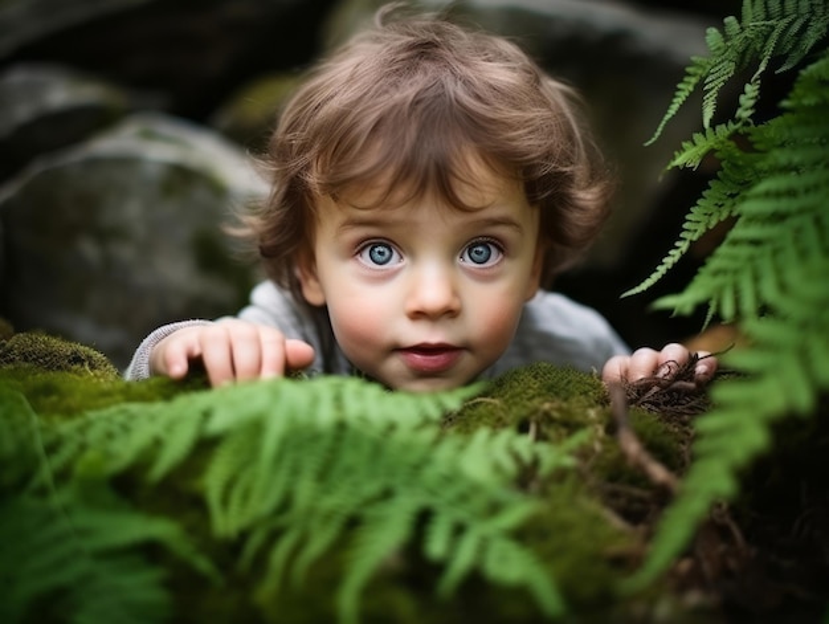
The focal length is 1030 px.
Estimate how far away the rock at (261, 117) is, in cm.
140.7
